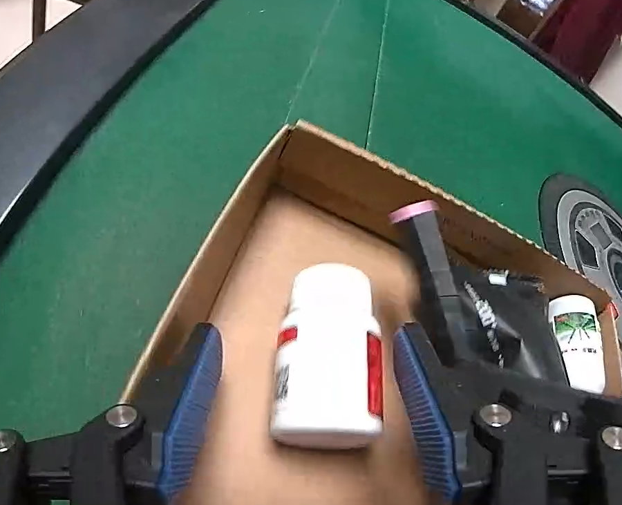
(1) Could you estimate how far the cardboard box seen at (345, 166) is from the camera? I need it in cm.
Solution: 17.5 centimeters
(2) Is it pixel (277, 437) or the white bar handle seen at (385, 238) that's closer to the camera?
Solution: I'd need a view that shows the white bar handle, and this one doesn't.
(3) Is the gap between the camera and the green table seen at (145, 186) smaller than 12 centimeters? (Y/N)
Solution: N
